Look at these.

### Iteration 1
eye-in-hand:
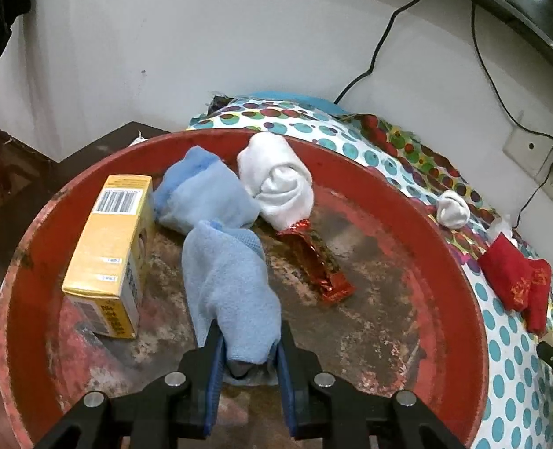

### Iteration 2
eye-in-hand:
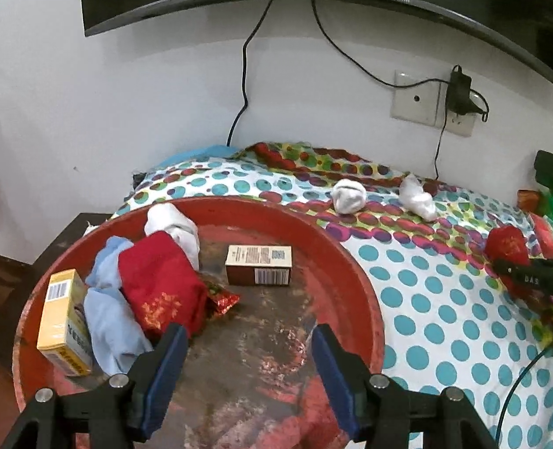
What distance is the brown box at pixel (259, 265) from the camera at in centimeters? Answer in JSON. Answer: {"result_cm": 24.3}
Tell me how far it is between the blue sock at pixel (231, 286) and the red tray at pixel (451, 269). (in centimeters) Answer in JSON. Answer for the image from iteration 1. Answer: {"result_cm": 19.2}
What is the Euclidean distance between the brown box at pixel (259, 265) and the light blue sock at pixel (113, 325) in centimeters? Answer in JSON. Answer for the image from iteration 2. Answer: {"result_cm": 13.7}
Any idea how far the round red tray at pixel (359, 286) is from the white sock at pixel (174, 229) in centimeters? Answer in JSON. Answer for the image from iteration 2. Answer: {"result_cm": 18.2}
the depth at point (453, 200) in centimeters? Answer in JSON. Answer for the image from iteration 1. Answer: {"result_cm": 28.2}
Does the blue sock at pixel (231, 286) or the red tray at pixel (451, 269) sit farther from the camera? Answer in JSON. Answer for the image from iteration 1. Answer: {"result": "red tray"}
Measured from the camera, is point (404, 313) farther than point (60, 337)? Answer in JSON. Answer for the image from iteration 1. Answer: {"result": true}
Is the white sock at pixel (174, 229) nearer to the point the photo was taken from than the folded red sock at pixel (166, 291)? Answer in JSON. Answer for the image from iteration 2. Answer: {"result": false}
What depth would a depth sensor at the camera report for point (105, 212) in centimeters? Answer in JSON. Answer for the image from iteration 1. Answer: {"result_cm": 12.4}
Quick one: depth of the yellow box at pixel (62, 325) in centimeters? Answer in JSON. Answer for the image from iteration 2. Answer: {"result_cm": 14.7}
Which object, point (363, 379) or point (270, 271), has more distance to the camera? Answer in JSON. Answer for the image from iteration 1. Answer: {"result": "point (270, 271)"}
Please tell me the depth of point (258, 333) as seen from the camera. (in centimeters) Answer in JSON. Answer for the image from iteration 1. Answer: {"result_cm": 9.3}
